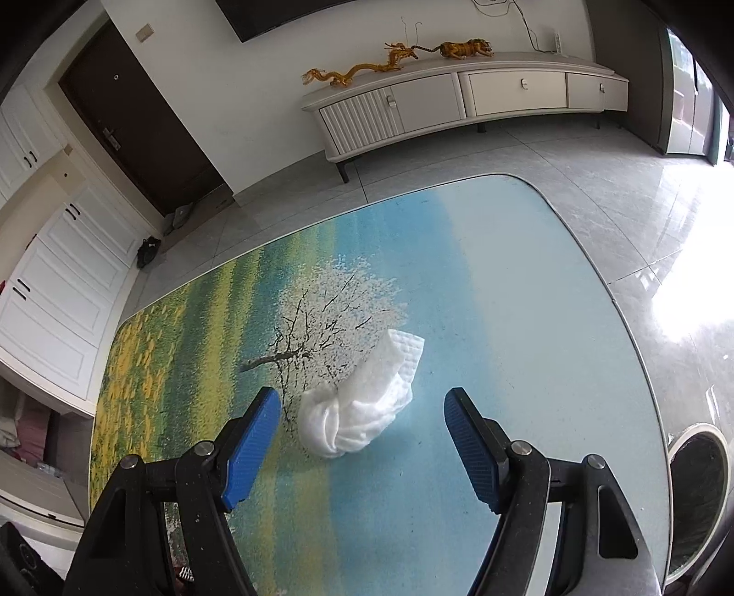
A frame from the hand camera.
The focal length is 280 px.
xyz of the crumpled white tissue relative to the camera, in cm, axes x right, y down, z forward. (0.0, 4.1, 11.9)
